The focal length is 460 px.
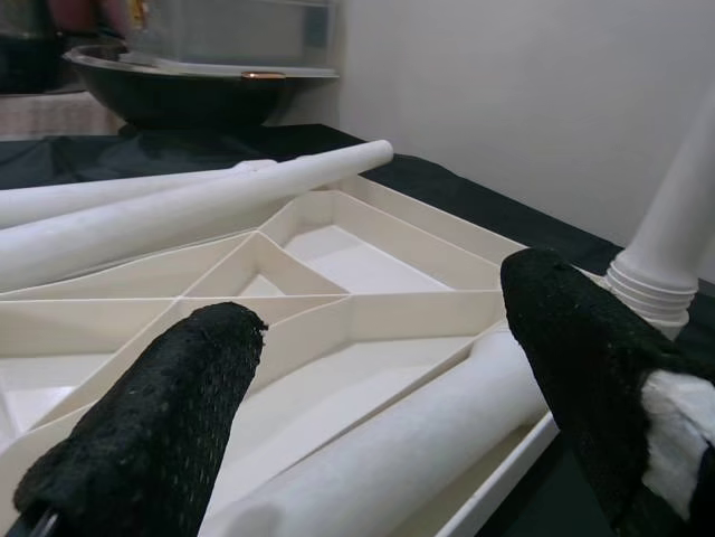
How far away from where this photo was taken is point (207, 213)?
323 millimetres

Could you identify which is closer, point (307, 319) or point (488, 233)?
point (307, 319)

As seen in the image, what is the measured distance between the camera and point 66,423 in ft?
0.527

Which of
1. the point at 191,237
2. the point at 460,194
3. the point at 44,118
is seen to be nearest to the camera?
the point at 191,237

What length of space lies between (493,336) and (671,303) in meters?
0.143

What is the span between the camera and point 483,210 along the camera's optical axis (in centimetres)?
50.4

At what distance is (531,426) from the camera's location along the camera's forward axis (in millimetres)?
211

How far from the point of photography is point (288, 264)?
11.99 inches

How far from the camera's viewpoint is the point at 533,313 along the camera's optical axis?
0.086 meters

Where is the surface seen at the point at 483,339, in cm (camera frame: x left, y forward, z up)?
(-6.5, 23.8, -3.1)

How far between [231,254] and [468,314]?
0.528 feet

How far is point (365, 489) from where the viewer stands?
14.8 cm

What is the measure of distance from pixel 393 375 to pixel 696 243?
20.5 cm

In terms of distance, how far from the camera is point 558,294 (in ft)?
0.262

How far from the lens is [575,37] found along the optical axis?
462 millimetres

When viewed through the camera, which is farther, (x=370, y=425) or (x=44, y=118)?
(x=44, y=118)

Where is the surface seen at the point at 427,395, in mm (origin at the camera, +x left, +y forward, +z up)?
(-27, 187, -48)

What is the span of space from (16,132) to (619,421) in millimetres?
983

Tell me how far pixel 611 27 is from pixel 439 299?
1.223ft

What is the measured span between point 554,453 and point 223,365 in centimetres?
17.7

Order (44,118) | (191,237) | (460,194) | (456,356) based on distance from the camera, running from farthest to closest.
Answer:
(44,118) > (460,194) > (191,237) > (456,356)

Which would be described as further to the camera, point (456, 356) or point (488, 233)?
point (488, 233)

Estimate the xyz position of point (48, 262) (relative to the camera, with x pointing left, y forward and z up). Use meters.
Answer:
(0.172, 0.242, 0.011)
